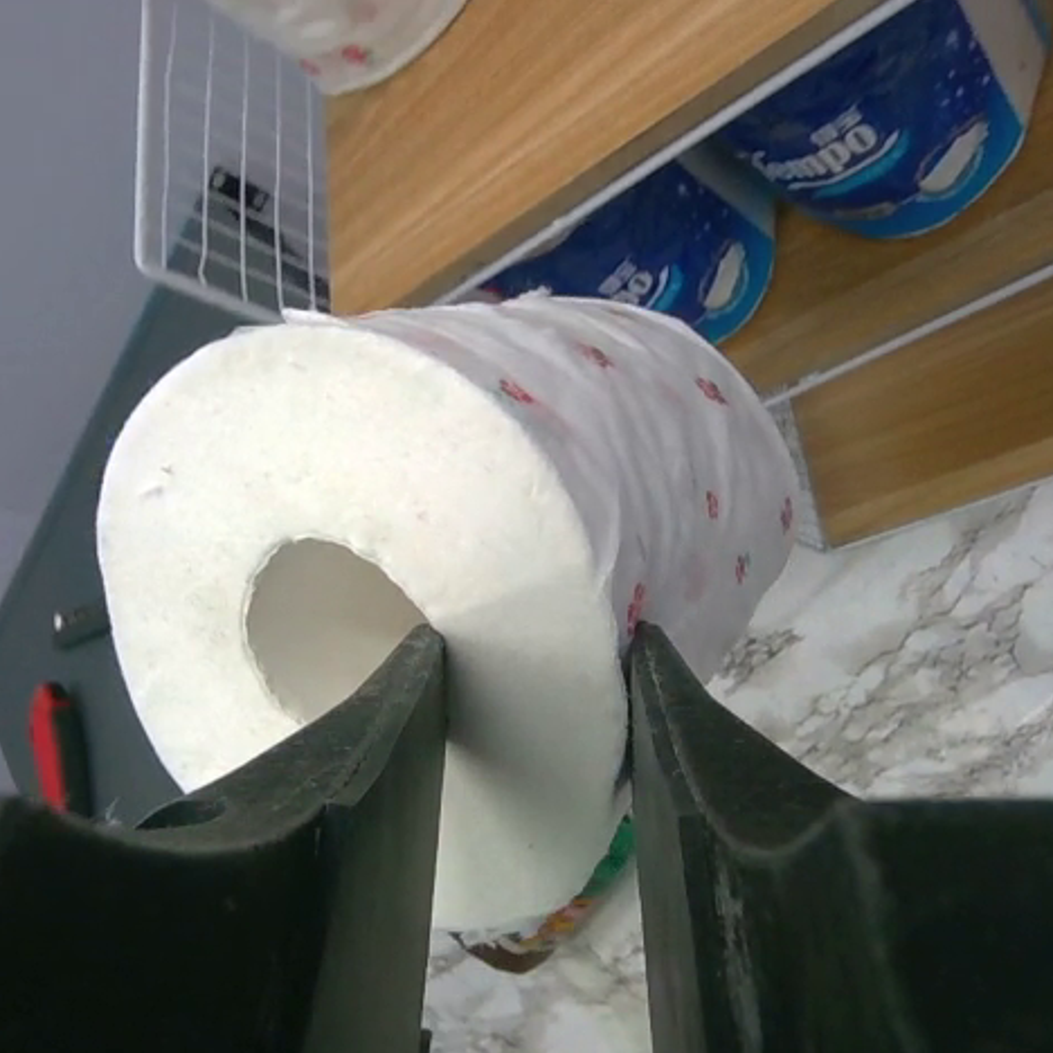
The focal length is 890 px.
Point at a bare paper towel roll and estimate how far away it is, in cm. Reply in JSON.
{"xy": [532, 475], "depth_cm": 12.5}
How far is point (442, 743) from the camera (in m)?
0.13
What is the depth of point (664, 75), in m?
0.23
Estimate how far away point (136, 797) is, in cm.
56.1
